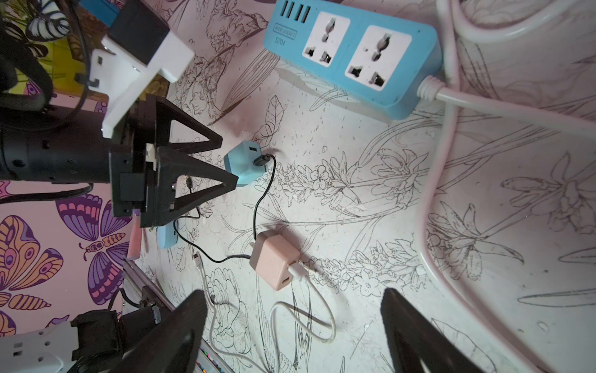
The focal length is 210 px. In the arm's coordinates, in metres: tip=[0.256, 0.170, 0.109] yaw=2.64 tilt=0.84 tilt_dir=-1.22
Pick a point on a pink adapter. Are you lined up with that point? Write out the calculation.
Pink adapter: at (274, 258)
Where the gripper would land if lowered straight down: (373, 254)
Gap right in the picture ≈ -0.088 m
Gap up in the picture ≈ -0.014 m
Picture right, in the arm's axes = (cos(yaw), sin(yaw)) = (cos(2.64), sin(2.64)) = (-0.877, 0.481)
Picture up, in the arm's axes = (-sin(yaw), cos(yaw)) = (-0.481, -0.877)
Move = gap right * picture right + gap up * picture up = -0.088 * (-0.877, 0.481) + (-0.014) * (-0.481, -0.877) = (0.084, -0.030) m
New position = tip + move = (0.256, 0.170) + (0.084, -0.030) = (0.340, 0.140) m
Length of the move = sqrt(0.084^2 + (-0.030)^2) = 0.089 m
Lined up (within 0.02 m)? 0.089 >= 0.02, so no
